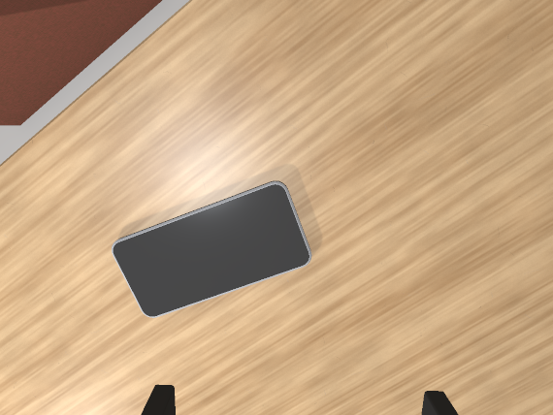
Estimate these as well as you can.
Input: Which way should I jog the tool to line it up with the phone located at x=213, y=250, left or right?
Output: For the phone located at x=213, y=250, it's left.
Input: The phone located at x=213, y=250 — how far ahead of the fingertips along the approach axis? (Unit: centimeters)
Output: 18.8 centimeters or so.
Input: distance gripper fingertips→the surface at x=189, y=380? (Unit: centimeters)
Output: About 25.3 centimeters from the surface at x=189, y=380.
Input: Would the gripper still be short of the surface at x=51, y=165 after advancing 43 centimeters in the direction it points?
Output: no
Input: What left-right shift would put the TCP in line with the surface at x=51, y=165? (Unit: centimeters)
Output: It comes to 18.7 centimeters to the left.
